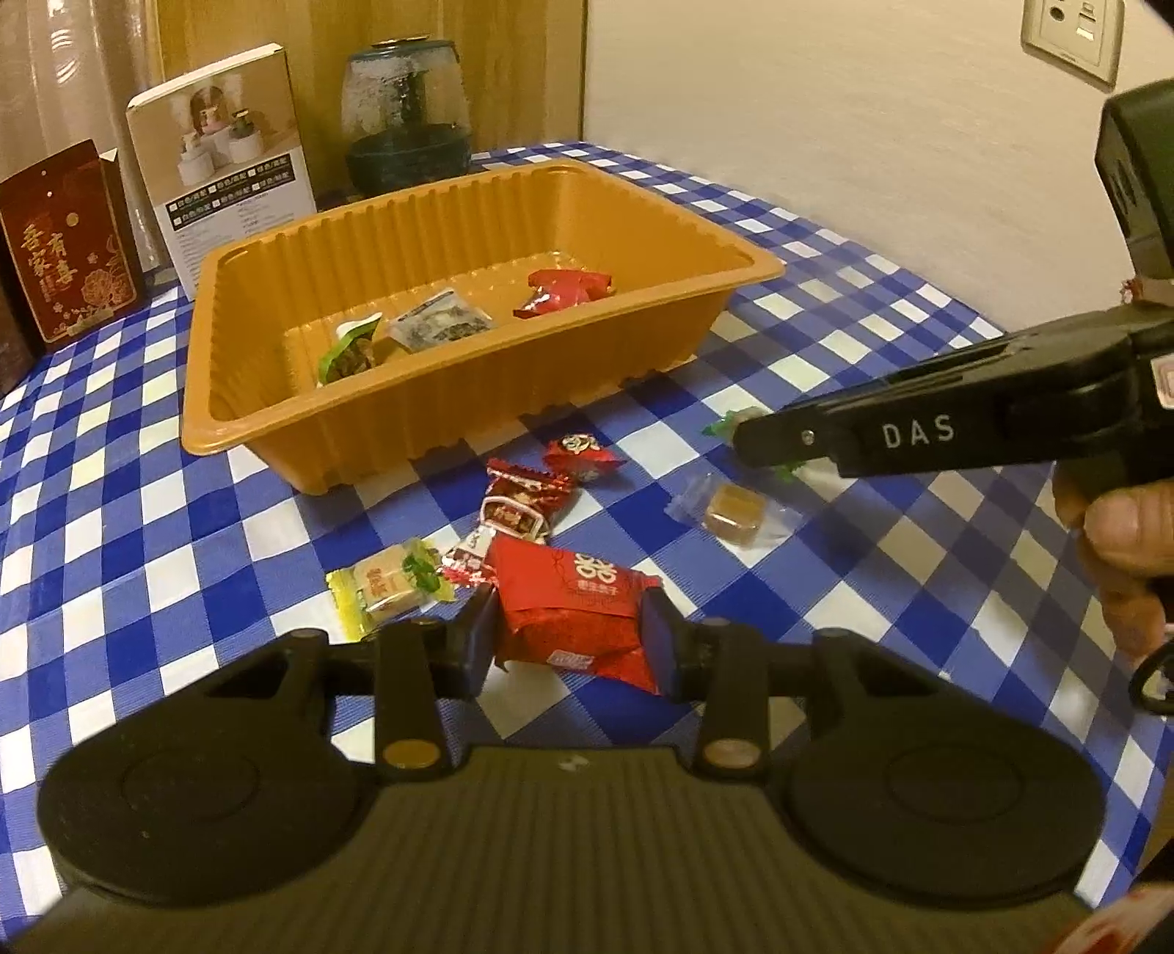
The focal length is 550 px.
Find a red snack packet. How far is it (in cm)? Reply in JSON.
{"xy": [572, 607], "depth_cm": 14.2}
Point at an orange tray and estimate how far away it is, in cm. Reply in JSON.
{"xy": [275, 296], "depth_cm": 29.9}
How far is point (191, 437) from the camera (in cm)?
15.1
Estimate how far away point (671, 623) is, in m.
0.11
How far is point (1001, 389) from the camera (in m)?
0.08
